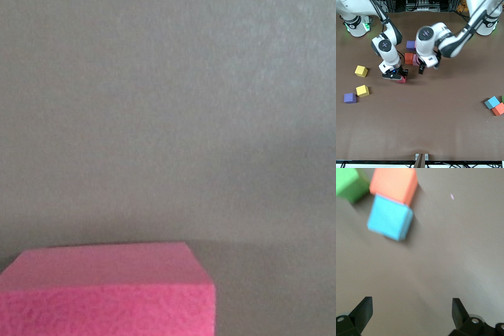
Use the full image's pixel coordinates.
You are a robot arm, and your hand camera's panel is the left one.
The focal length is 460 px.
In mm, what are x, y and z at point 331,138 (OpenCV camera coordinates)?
(63, -11, 181)

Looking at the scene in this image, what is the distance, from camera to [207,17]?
0.177 meters

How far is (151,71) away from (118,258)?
0.237 ft

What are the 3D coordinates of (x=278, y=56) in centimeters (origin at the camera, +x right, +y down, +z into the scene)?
(4.2, -4.2, 17.9)

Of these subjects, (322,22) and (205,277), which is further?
(322,22)

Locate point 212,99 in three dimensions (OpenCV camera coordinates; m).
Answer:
(0.017, -0.026, 0.179)

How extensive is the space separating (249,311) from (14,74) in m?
0.131

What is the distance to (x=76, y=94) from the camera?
17.6 centimetres

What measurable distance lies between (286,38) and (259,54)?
1.2cm

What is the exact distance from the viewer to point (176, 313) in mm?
113

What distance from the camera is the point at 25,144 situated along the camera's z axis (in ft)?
0.579

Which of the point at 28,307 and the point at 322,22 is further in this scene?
the point at 322,22

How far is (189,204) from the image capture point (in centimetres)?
18.0

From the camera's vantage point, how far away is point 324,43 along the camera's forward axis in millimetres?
179

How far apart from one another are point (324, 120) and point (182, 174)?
2.30 inches

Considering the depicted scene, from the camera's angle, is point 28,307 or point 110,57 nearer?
point 28,307

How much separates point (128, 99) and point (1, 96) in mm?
49

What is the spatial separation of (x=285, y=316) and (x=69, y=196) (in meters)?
0.098

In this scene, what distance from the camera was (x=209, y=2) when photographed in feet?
0.580

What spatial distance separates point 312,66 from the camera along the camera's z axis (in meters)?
0.179

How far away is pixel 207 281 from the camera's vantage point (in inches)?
4.58
